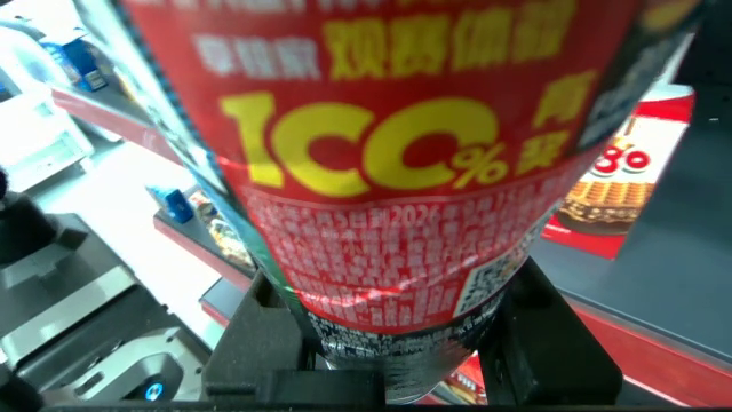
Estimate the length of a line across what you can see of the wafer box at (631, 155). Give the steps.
Real size ~ 13.5 cm
Edges: (577, 247), (673, 85)
Apparent size = sqrt((673 - 577)**2 + (247 - 85)**2) = 188 px
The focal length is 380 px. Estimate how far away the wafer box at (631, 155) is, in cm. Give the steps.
Distance = focal length * real size / apparent size = 380 * 13.5 / 188 = 27.3 cm
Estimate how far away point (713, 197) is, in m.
0.33
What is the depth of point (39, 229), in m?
0.52
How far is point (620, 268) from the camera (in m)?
0.29
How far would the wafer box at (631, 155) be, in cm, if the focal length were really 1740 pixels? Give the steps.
Distance = focal length * real size / apparent size = 1740 * 13.5 / 188 = 124.9 cm
